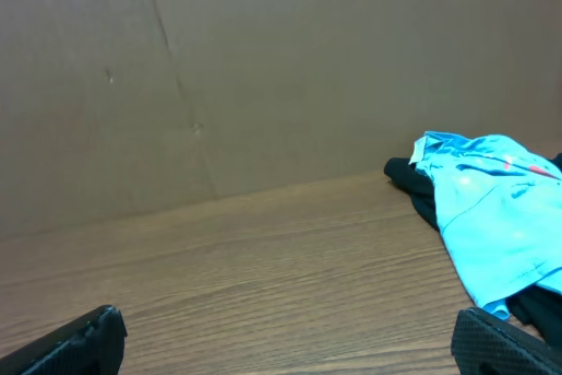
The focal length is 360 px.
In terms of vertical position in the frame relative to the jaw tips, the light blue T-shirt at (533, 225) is further up.
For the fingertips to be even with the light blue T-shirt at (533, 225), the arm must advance 0.230 m.
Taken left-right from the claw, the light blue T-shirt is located 0.238 m to the right.
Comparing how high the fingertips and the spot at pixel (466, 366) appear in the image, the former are higher.
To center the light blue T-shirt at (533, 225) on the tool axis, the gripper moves 0.238 m to the right and 0.099 m down.
